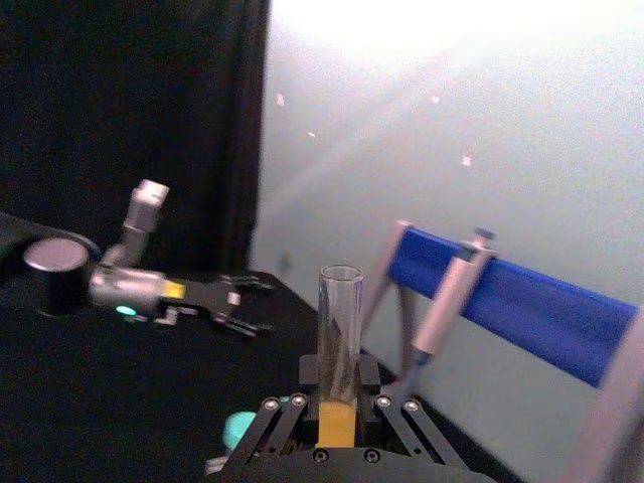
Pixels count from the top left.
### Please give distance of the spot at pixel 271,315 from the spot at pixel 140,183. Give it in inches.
19.8 in

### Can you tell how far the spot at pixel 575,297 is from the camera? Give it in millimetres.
327 mm

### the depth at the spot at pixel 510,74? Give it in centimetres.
49.6 cm

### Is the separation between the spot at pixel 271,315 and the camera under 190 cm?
yep

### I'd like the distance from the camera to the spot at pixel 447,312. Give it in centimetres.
39.2 cm

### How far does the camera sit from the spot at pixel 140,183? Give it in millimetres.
1002 mm

